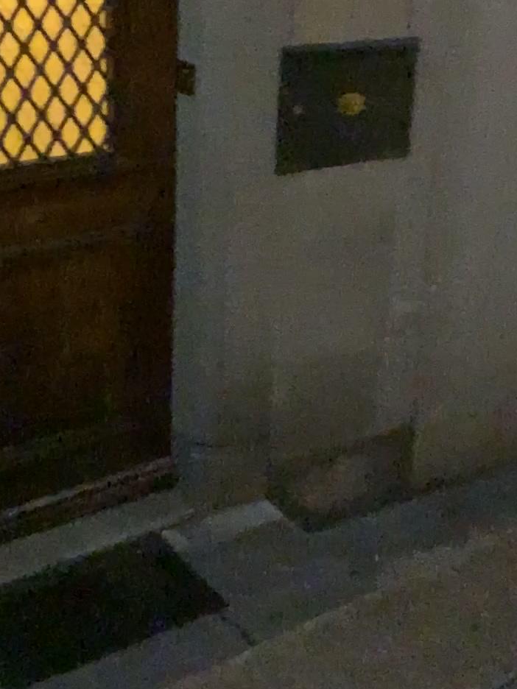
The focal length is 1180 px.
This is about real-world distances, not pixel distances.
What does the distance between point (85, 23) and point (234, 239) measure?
0.70 metres

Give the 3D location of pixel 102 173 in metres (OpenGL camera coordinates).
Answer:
(-0.41, 0.45, -3.06)

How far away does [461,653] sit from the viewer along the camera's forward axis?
2.17 m

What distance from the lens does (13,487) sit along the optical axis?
10.7 feet

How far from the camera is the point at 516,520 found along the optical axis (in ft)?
8.81

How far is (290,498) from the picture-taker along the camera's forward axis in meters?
3.64

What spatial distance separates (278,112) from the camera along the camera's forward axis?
10.2 feet

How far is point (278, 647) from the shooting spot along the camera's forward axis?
2.15m

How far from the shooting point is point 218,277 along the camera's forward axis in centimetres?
320

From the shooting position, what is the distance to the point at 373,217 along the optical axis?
3.44 metres

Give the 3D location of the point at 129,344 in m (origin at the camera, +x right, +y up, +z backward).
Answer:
(-0.36, 0.00, -3.32)

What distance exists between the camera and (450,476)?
403cm

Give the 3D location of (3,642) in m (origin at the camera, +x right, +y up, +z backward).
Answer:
(-0.61, -0.70, -2.94)
